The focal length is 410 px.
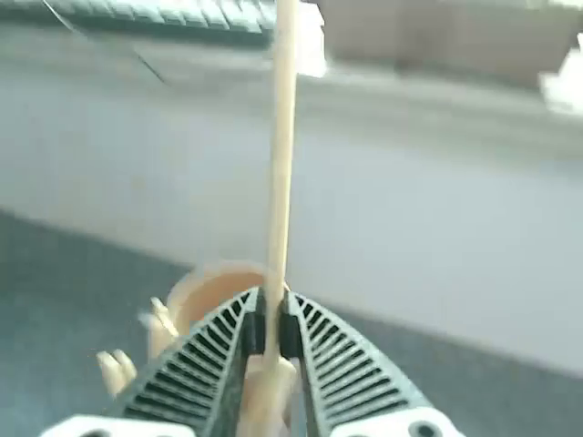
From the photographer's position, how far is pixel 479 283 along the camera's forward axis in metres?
0.424

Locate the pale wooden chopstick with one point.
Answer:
(281,137)

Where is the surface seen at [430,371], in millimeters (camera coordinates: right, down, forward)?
(131, 156, 422)

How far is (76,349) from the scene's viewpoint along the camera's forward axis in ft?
1.397

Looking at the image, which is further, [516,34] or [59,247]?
[59,247]

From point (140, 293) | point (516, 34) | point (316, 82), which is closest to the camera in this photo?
point (516, 34)

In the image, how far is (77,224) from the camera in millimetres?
586

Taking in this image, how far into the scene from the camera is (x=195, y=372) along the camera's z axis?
0.091 meters

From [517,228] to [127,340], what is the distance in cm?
40.6

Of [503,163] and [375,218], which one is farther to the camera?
[375,218]

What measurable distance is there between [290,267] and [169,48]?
0.269 m

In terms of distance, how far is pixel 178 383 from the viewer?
89mm

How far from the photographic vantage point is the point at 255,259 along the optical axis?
0.513 metres

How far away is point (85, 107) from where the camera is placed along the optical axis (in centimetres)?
46.7

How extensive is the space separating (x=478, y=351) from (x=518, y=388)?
0.050m

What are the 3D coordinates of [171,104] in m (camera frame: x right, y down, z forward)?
(-0.135, -0.119, 0.427)

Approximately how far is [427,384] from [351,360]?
0.357 metres

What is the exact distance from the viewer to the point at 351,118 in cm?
37.5
